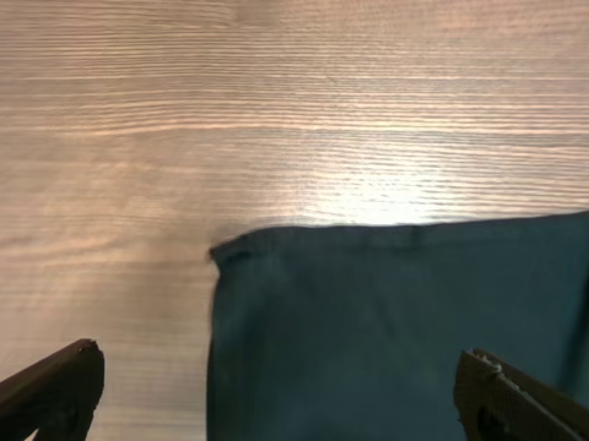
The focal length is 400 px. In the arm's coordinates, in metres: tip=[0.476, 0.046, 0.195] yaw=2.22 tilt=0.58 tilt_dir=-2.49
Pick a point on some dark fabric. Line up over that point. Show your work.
Dark fabric: pixel (355, 305)
Spot straight below the gripper: (279, 302)
Gap right in the image ≈ 0.055 m
Gap up in the image ≈ -0.002 m
Image right, in the arm's axes = (cos(yaw), sin(yaw)) = (cos(2.22), sin(2.22)) = (-0.605, 0.797)
Image up, in the arm's axes = (-sin(yaw), cos(yaw)) = (-0.797, -0.605)
Move = gap right * image right + gap up * image up = 0.055 * (-0.605, 0.797) + (-0.002) * (-0.797, -0.605) = (-0.032, 0.045) m
Target = tip + move = (0.476, 0.046) + (-0.032, 0.045) = (0.444, 0.091) m
Distance to move = sqrt((-0.032)^2 + 0.045^2) = 0.055 m
Lined up before the move (within 0.02 m)? 0.055 >= 0.02, so no
